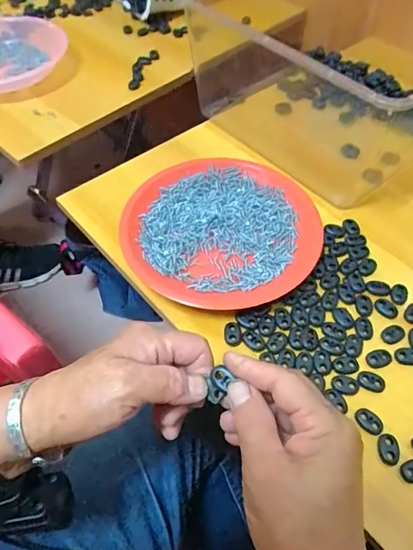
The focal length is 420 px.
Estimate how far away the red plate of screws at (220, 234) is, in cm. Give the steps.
Edges: (119, 233), (323, 233)
Actual span: about 20.8 cm
Apparent span = 323 - 119 = 204 px
Distance from the camera = focal length * actual span / apparent span = 420 * 20.8 / 204 = 42.8 cm
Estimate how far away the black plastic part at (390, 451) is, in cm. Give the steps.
Edges: (385, 433), (392, 466)
Actual span: about 2.5 cm
Apparent span = sqrt((392 - 385)^2 + (466 - 433)^2) = 34 px
Distance from the camera = focal length * actual span / apparent span = 420 * 2.5 / 34 = 30.9 cm
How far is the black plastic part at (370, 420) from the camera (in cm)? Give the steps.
Edges: (356, 411), (382, 432)
Actual span: about 2.6 cm
Apparent span = sqrt((382 - 356)^2 + (432 - 411)^2) = 33 px
Distance from the camera = focal length * actual span / apparent span = 420 * 2.6 / 33 = 33.1 cm
